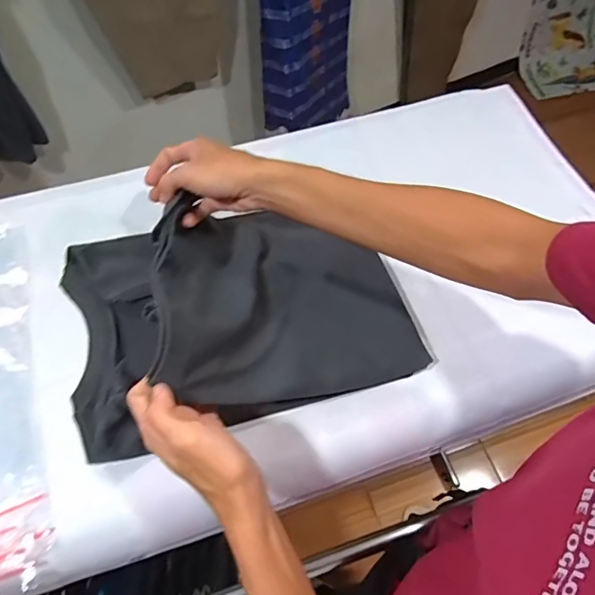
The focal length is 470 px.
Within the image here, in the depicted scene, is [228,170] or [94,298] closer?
[228,170]

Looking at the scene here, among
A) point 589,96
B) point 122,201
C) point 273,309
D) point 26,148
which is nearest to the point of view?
point 273,309

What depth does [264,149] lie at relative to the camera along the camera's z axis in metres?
0.668

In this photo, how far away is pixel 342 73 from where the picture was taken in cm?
174.1

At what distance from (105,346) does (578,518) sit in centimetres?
46.0

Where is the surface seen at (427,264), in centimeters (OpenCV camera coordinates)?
(12.3, -3.1, 44.3)

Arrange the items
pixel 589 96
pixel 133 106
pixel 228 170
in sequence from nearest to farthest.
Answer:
pixel 228 170, pixel 133 106, pixel 589 96

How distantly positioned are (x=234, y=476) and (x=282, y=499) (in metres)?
0.153

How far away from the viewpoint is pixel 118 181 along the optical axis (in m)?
0.626

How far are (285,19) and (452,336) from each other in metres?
1.163

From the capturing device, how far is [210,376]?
1.342 feet

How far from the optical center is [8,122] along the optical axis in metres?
1.275

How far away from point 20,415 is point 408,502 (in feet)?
3.821

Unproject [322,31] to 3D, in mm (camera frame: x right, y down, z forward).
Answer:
(81, -853, 1500)

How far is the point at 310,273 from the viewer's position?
21.38 inches

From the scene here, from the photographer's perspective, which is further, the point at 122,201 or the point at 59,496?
the point at 122,201

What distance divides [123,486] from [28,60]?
4.529 feet

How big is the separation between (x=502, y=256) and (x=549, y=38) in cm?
231.5

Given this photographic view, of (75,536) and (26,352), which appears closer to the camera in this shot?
(75,536)

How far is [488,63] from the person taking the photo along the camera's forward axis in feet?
7.071

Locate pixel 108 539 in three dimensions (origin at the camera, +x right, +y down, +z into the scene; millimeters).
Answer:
(-179, 229, 443)

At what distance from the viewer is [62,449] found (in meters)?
0.468

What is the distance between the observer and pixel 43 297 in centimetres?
55.5
